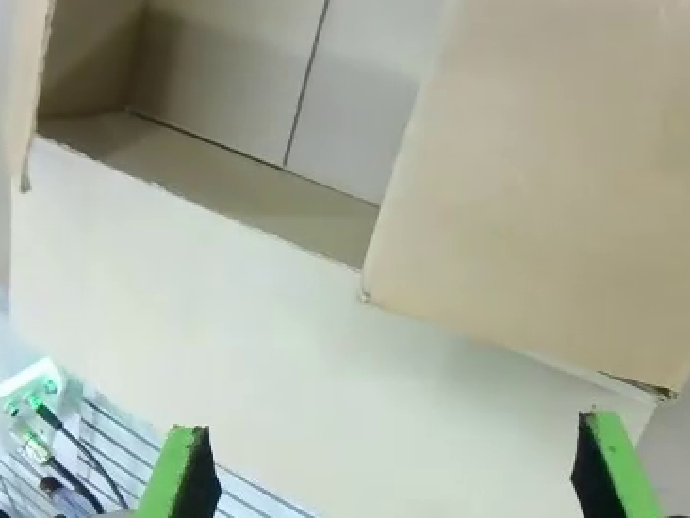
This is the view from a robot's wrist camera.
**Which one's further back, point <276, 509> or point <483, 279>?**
Point <276, 509>.

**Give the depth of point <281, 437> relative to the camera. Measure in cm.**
31.3 cm.

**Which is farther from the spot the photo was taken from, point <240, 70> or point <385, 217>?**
Point <240, 70>.

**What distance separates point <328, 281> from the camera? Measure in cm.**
27.7 cm.

